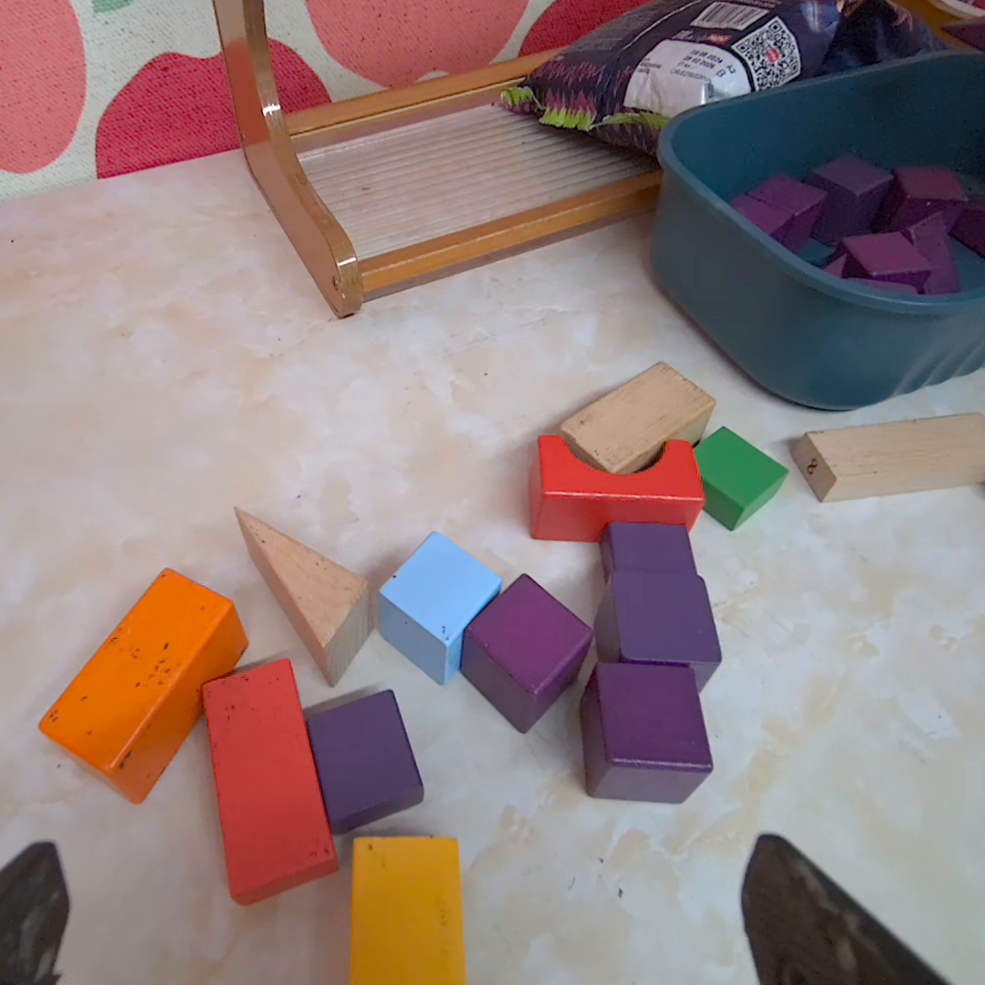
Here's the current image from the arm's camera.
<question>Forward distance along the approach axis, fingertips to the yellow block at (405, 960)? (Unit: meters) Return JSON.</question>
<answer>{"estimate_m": 0.038}</answer>
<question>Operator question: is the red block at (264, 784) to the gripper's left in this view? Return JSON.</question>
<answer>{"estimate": true}</answer>
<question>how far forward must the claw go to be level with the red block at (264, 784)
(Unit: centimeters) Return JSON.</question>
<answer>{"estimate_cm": 7.7}</answer>
